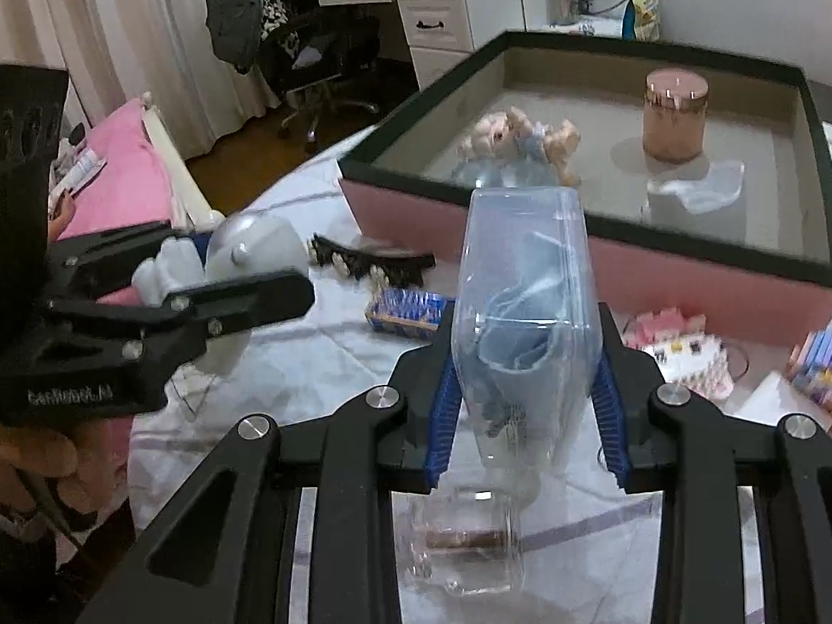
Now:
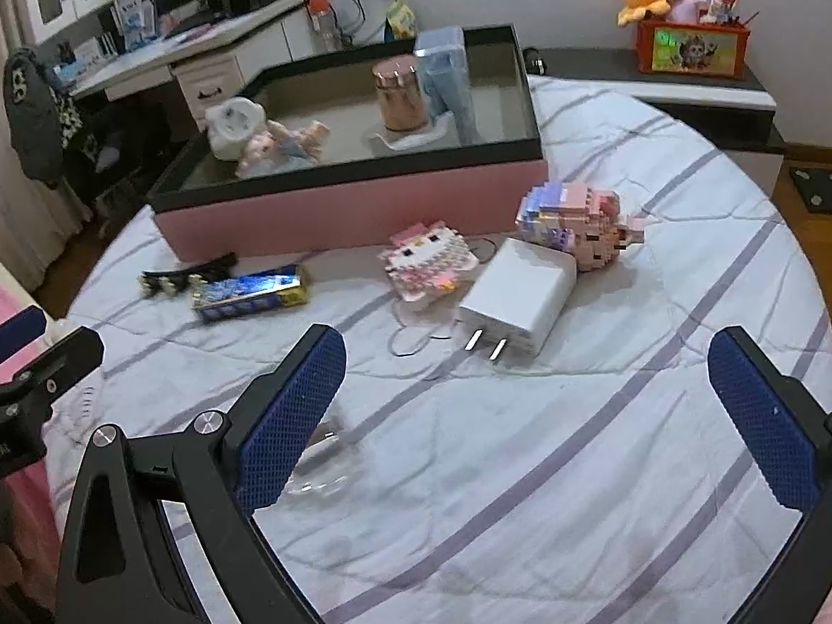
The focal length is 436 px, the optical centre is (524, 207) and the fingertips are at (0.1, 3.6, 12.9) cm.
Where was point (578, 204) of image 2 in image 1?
out of view
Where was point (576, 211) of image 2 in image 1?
out of view
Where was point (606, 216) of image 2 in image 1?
out of view
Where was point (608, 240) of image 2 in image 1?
out of view
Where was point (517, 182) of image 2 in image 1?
[803, 306]
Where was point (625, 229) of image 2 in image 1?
out of view
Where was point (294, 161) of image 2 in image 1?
[530, 166]
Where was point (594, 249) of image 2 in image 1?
out of view
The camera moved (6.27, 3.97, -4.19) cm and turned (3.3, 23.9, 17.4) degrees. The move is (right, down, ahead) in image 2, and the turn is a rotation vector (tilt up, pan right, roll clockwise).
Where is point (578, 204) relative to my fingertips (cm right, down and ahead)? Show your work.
Same point in image 1: out of view, so can't triangulate
Estimated depth ~ 20.2 cm
Right of the camera = (x - centre x) * depth / focal length = (578 - 524) * 20.2 / 436 = 2.5 cm
Down from the camera = (y - centre y) * depth / focal length = (204 - 207) * 20.2 / 436 = -0.1 cm
From the fingertips = (right, down, depth) - fingertips = (2.5, -0.1, 20.2) - (0.1, 3.6, 12.9) = (2.4, -3.7, 7.3) cm
If I closed now, would that point be between the fingertips? no
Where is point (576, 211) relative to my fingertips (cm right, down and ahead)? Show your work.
Same point in image 1: out of view, so can't triangulate
Estimated depth ~ 20.2 cm
Right of the camera = (x - centre x) * depth / focal length = (576 - 524) * 20.2 / 436 = 2.4 cm
Down from the camera = (y - centre y) * depth / focal length = (211 - 207) * 20.2 / 436 = 0.2 cm
From the fingertips = (right, down, depth) - fingertips = (2.4, 0.2, 20.2) - (0.1, 3.6, 12.9) = (2.3, -3.4, 7.3) cm
If I closed now, would that point be between the fingertips? no
